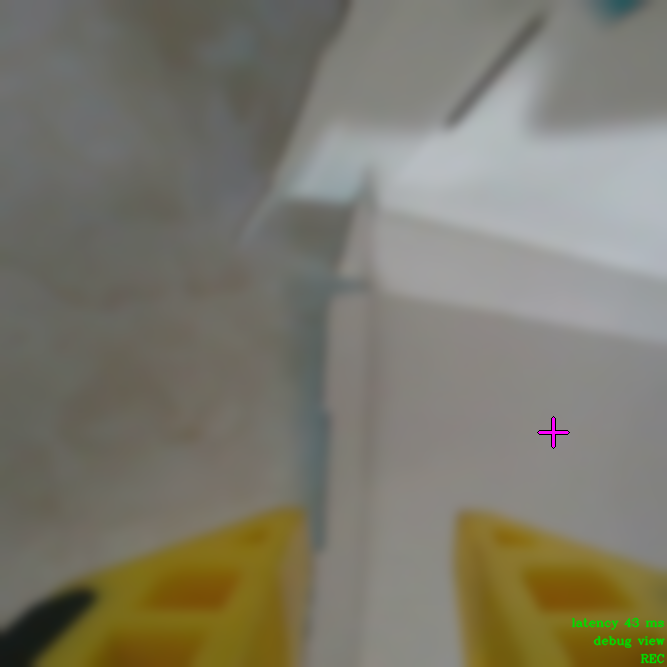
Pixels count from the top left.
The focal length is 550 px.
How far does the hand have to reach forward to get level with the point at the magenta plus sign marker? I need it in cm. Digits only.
10.5
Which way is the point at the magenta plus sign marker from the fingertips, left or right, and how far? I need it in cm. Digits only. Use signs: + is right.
+6.7
